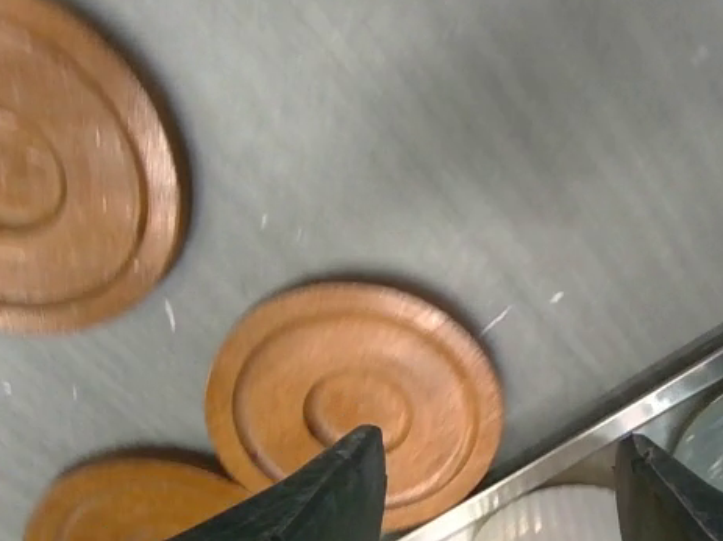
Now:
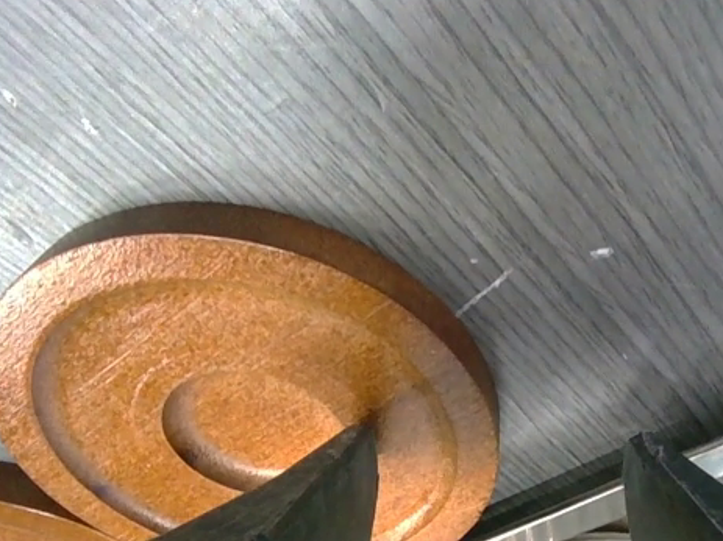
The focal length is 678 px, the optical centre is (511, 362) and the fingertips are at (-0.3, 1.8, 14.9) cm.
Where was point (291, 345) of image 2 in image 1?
[385, 355]
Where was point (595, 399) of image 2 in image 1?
[557, 386]
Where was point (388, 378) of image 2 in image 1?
[438, 375]
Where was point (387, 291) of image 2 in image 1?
[442, 321]
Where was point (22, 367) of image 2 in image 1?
[230, 372]
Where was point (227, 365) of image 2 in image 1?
[346, 368]
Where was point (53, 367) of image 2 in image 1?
[248, 370]
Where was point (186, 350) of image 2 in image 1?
[324, 359]
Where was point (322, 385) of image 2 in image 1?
[399, 381]
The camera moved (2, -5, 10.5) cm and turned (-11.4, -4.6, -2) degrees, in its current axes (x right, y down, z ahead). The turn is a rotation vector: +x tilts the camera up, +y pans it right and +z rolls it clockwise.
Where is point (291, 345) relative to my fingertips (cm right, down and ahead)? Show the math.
Match in image 1: (385, 355)
Lens distortion: small
Corrected for the turn = (385, 355) rotated by (11.4, 4.6, 2) degrees = (441, 215)
Parallax in x = 441 − 291 = 150 px
Pixels from centre = 441 − 511 = -70 px
Depth = (focal length × move right − pixels from centre × move ahead) / parallax = (678 × 2 − (-70) × 10.5) / 150 = (1356 − (-735)) / 150 = 2091 / 150 = 13.9 cm
Right of the camera = (x − centre x) × depth / focal length = (291 − 511) × 13.9 / 678 = -4.5 cm
Down from the camera = (y − centre y) × depth / focal length = (345 − 362) × 13.9 / 678 = -0.3 cm
From the fingertips = (right, down, depth) − fingertips = (-4.5, -0.3, 13.9) − (-0.3, 1.8, 14.9) = (-4.2, -2.1, -1.0) cm
Is that point where the fingertips would close? no
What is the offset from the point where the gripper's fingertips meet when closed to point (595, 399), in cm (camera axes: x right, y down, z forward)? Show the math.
Match in image 1: (557, 386)
Lens distortion: small
Corrected for the turn = (557, 386) rotated by (11.4, 4.6, 2) degrees = (615, 252)
Parallax in y = 252 − 399 = -147 px
Pixels from centre = 252 − 362 = -110 px
Depth = (focal length × move down − pixels from centre × move ahead) / parallax = (678 × (-5) − (-110) × 10.5) / (-147) = (-3390 − (-1155)) / (-147) = -2235 / (-147) = 15.2 cm
Right of the camera = (x − centre x) × depth / focal length = (595 − 511) × 15.2 / 678 = 1.9 cm
Down from the camera = (y − centre y) × depth / focal length = (399 − 362) × 15.2 / 678 = 0.8 cm
From the fingertips = (right, down, depth) − fingertips = (1.9, 0.8, 15.2) − (-0.3, 1.8, 14.9) = (2.2, -1.0, 0.3) cm
Is that point where the fingertips would close? maybe
